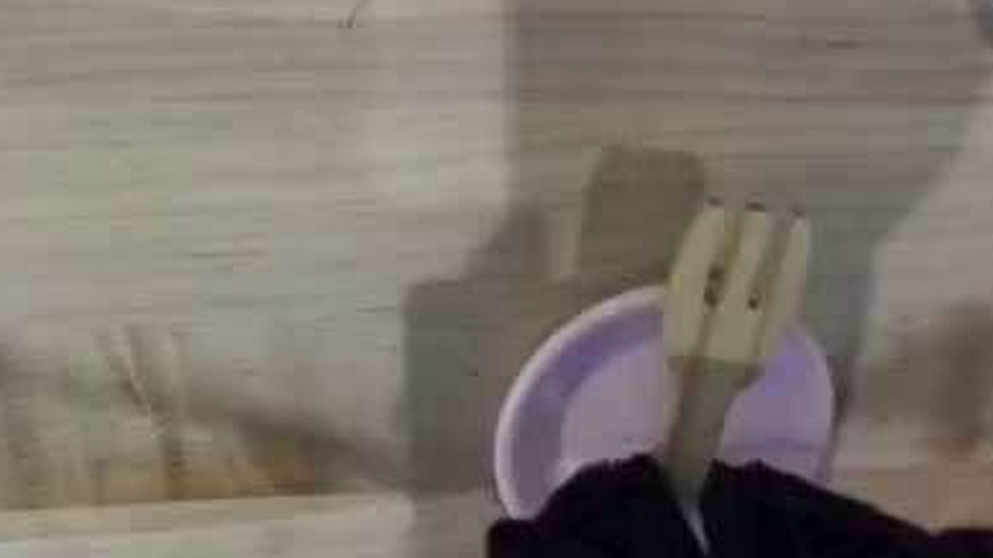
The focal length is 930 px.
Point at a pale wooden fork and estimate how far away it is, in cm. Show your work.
Location: (738, 277)
Endpoints: (663, 337), (766, 366)
Span in pixels = √((766 - 663)² + (366 - 337)²) = 107 px
True span ≈ 2.3 cm
Depth = focal length · true span / span in pixels = 930 · 2.3 / 107 = 20.0 cm
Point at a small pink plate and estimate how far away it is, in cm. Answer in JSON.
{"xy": [589, 398], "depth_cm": 21.3}
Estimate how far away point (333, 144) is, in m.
0.18
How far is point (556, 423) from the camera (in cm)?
21.4
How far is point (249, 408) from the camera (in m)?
0.21
